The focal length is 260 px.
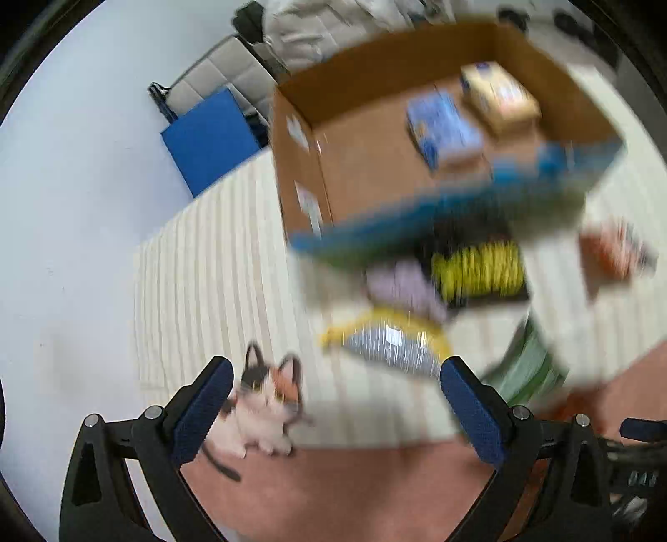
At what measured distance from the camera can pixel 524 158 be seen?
23.4cm

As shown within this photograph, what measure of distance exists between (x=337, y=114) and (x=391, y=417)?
422 millimetres

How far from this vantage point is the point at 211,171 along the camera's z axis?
0.678 meters

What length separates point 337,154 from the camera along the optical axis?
0.328 meters

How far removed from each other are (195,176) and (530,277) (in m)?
0.888

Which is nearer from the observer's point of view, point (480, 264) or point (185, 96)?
point (480, 264)

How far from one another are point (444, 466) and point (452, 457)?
16 millimetres

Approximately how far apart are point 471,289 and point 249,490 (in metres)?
0.458

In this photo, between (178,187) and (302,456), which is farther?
(178,187)

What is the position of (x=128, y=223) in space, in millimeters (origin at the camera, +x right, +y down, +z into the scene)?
(-543, -163, 478)

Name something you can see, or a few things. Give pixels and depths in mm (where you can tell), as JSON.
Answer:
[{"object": "chair", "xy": [225, 79]}, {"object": "blue board", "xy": [208, 138], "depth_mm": 640}, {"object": "red-and-white packet", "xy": [613, 252]}, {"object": "green packet", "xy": [527, 371]}, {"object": "calico cat plush", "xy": [264, 406]}, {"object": "blue tissue pack", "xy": [444, 127], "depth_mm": 252}]

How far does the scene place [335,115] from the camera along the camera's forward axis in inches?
12.96

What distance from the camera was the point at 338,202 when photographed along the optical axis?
0.316 meters

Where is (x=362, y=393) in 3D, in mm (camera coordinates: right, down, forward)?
(26, 124, 282)

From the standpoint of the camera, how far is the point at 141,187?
525mm

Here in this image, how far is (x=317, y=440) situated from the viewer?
295 mm

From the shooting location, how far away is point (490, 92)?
0.213m

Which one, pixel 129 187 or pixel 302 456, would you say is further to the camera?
pixel 129 187
